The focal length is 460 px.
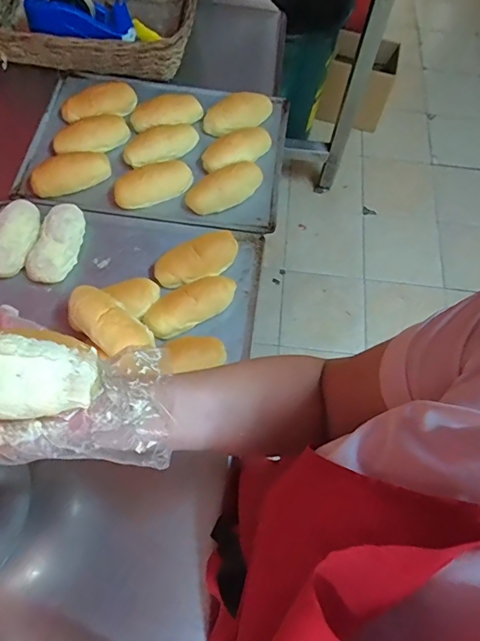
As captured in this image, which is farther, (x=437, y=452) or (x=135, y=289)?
(x=135, y=289)

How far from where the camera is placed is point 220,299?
0.686 meters

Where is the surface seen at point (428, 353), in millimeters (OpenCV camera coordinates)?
(115, 20, 280)

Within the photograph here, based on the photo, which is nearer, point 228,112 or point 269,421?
point 269,421

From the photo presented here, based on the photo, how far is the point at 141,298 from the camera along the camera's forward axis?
686 mm

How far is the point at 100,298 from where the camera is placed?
0.637 meters

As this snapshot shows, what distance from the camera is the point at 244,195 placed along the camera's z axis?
0.775 meters

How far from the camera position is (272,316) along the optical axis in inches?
62.18

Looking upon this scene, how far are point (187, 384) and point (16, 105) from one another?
814 millimetres

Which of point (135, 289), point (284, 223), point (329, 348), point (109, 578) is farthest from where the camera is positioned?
point (284, 223)

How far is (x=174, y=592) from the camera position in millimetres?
578

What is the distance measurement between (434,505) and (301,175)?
5.810ft

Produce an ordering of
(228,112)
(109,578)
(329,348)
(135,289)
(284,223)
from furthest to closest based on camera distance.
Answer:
1. (284,223)
2. (329,348)
3. (228,112)
4. (135,289)
5. (109,578)

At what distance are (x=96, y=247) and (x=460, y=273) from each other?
1.399 meters

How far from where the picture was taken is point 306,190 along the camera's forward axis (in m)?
1.821

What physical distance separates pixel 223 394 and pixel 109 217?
48.3cm

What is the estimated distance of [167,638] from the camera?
55.4 centimetres

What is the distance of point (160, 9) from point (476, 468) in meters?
1.167

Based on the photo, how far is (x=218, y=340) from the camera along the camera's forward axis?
0.678 meters

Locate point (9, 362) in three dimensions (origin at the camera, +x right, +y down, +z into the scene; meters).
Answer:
(-0.160, 0.029, 0.318)

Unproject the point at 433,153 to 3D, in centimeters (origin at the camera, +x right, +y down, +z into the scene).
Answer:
(79.3, -68.4, 188.0)

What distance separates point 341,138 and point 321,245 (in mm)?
377

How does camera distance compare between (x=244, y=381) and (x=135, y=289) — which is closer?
(x=244, y=381)
